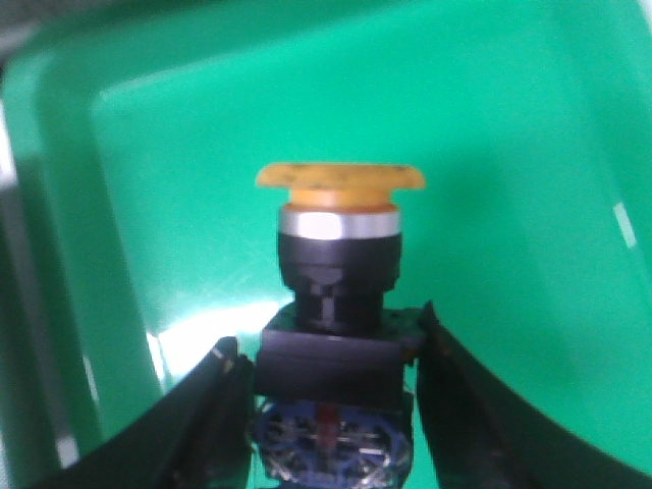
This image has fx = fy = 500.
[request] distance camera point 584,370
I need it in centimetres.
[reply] 21.9 centimetres
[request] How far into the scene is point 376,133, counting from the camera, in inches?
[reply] 9.1 inches
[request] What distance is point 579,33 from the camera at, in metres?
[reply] 0.220 metres
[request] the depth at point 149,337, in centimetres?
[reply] 22.2 centimetres
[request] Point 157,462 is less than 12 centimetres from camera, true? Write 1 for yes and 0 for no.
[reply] 1
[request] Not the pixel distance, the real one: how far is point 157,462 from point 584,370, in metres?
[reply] 0.206 metres
